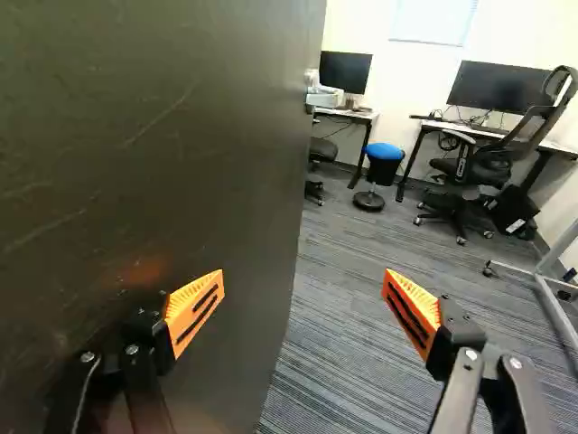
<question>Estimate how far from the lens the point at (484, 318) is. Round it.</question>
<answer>119 centimetres.</answer>
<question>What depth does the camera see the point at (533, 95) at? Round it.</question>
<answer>176 centimetres.</answer>
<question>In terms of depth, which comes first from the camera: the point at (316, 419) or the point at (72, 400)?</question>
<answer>The point at (72, 400).</answer>
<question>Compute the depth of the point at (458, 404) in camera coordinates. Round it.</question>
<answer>8 centimetres.</answer>
